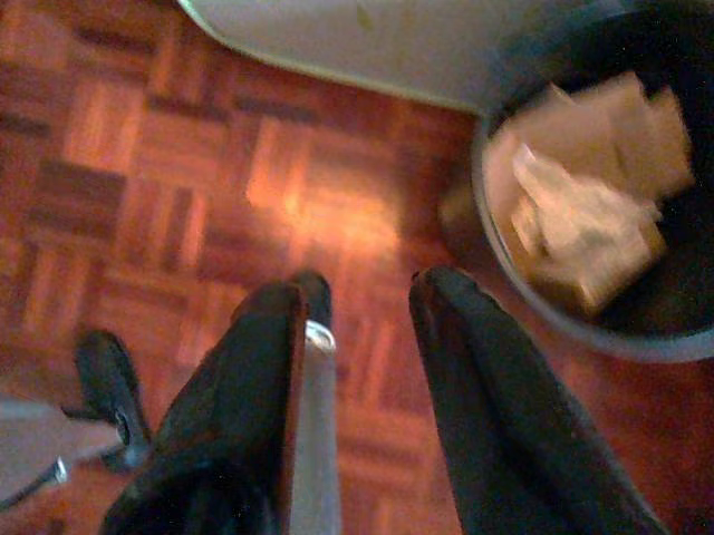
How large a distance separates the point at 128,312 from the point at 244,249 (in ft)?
0.647

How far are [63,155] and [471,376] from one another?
0.765m

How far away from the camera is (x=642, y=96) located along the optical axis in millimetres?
489

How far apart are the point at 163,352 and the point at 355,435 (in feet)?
1.008

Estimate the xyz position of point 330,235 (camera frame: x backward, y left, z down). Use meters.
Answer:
(-0.672, 0.038, -0.043)

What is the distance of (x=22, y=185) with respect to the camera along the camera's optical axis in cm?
66.5

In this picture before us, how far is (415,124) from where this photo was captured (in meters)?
0.660

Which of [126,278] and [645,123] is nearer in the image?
[645,123]

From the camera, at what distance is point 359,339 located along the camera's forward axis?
2.170 feet

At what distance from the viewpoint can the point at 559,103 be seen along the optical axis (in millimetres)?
514

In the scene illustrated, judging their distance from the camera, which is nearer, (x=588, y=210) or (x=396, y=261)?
(x=588, y=210)

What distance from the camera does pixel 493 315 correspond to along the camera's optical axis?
74 mm

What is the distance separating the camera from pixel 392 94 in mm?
658

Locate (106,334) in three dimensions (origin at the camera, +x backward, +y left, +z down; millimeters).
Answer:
(-641, 354, 99)

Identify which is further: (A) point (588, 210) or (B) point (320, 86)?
(B) point (320, 86)

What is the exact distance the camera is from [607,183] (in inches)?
20.89

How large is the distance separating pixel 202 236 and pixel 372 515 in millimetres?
484
